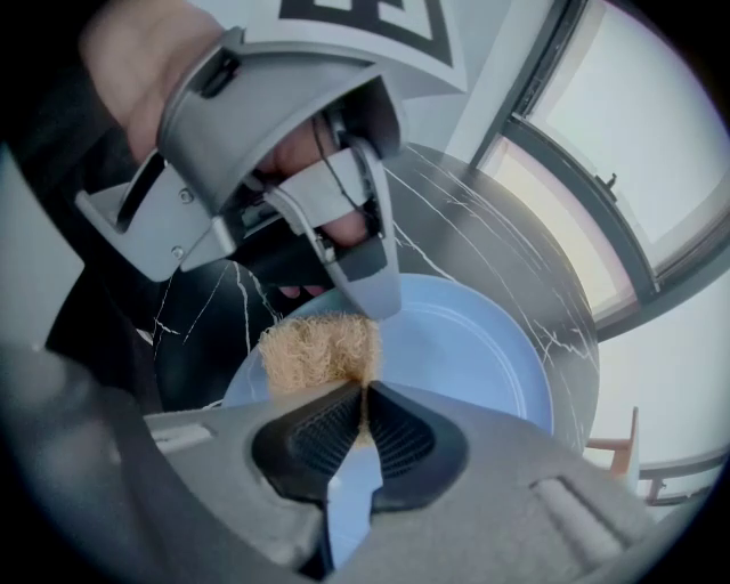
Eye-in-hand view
Question: depth of the plate at <468, 343>
A: 38mm B: 131mm C: 70mm
Answer: B

Question: Checking: how far is the spot at pixel <256, 315> from my camera right now?
A: 123mm B: 230mm C: 35mm D: 65mm
Answer: A

Question: Camera-wise, the spot at pixel <334, 193> or the sponge at <314, 348>, which is closer?
A: the spot at pixel <334, 193> B: the sponge at <314, 348>
Answer: A

Question: Which one is closer up, the spot at pixel <407, 179> or the spot at pixel <324, 252>?
A: the spot at pixel <407, 179> B: the spot at pixel <324, 252>
Answer: B

Question: How far off is the spot at pixel <400, 324> from whoever took this picture?
A: 214mm B: 49mm C: 80mm D: 131mm
Answer: D

Question: Please tell me the depth of the spot at pixel <294, 200> as seen from the camera.
A: 65mm B: 206mm C: 116mm D: 37mm
Answer: A

Question: For the log: distance between the plate at <468, 343> and the sponge at <314, 348>?
A: 123mm B: 61mm C: 248mm D: 502mm
Answer: A

Question: How far from the camera would you say the spot at pixel <426, 372> is?
A: 121mm B: 74mm C: 198mm
Answer: A

